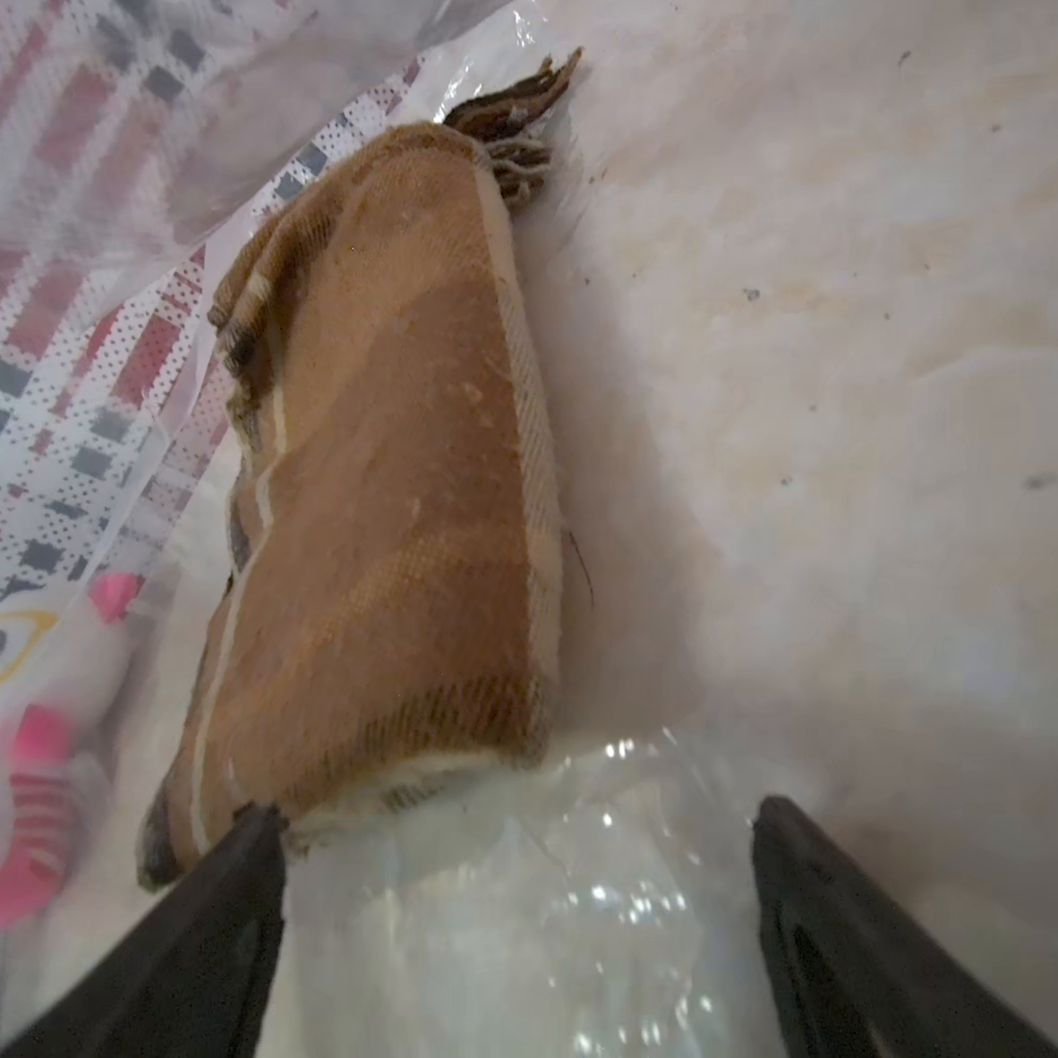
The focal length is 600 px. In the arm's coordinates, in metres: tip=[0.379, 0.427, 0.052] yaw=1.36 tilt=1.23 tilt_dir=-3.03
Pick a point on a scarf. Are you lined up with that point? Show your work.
Scarf: pixel (388, 506)
Going straight down, the gripper lands at: (636, 883)
Gap right in the picture ≈ -0.026 m
Gap up in the picture ≈ 0.069 m
Picture right, in the arm's axes = (cos(yaw), sin(yaw)) = (cos(1.36), sin(1.36)) = (0.209, 0.978)
Picture up, in the arm's axes = (-sin(yaw), cos(yaw)) = (-0.978, 0.209)
Move = gap right * picture right + gap up * picture up = -0.026 * (0.209, 0.978) + 0.069 * (-0.978, 0.209) = (-0.073, -0.011) m
Goal = tip + move = (0.379, 0.427) + (-0.073, -0.011) = (0.306, 0.416) m
Length of the move = sqrt((-0.073)^2 + (-0.011)^2) = 0.074 m
Lined up (within 0.02 m)? 0.074 >= 0.02, so no
